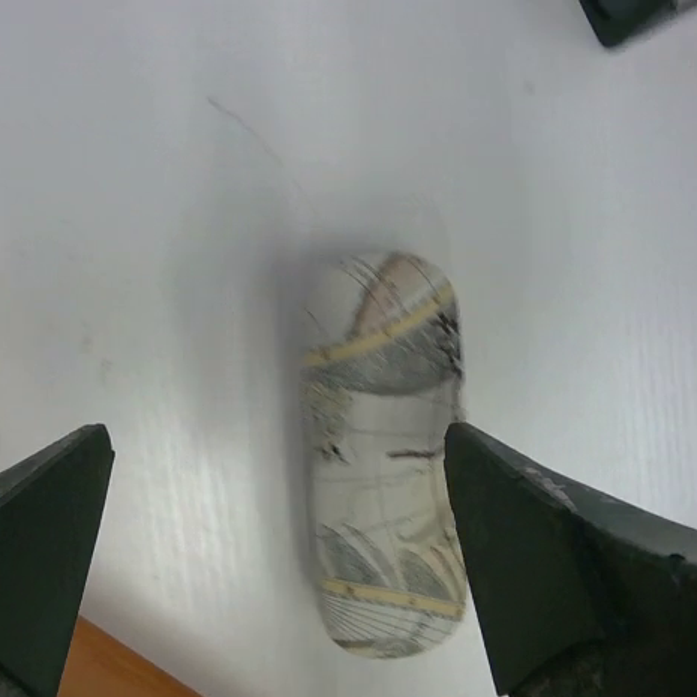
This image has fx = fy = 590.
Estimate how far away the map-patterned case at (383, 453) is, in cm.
22.5
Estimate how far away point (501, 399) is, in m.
0.25
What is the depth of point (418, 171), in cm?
24.0
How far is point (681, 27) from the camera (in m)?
0.23
